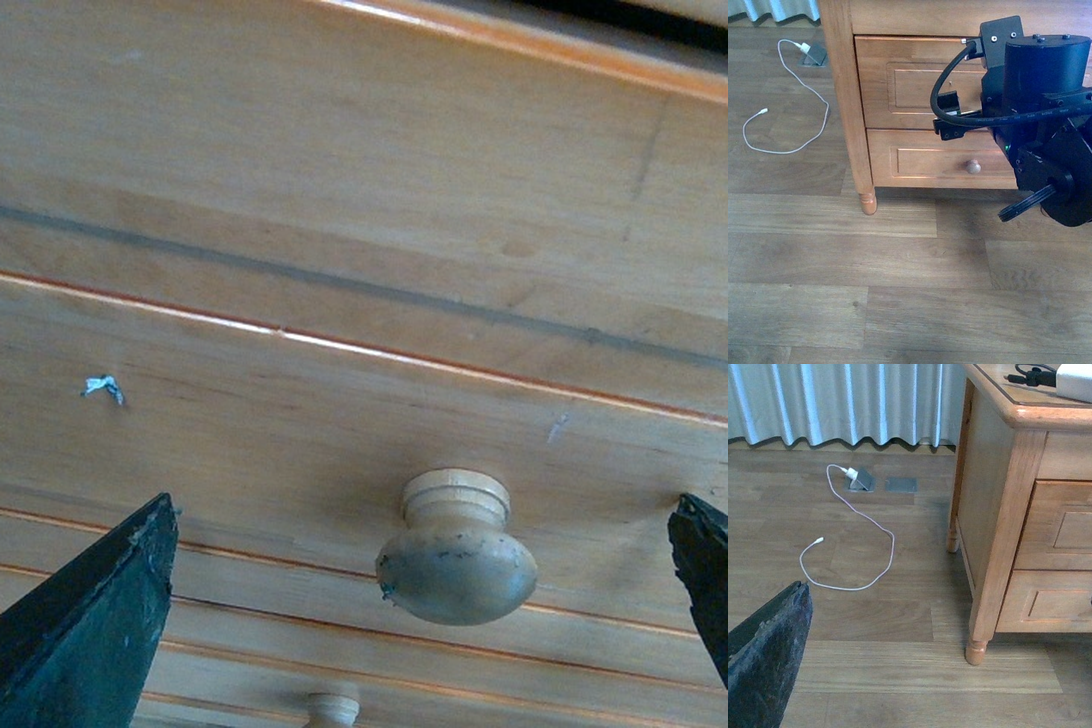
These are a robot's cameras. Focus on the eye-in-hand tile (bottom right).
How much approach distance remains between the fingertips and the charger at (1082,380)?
31.8 cm or so.
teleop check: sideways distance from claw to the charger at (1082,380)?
17.4 cm right.
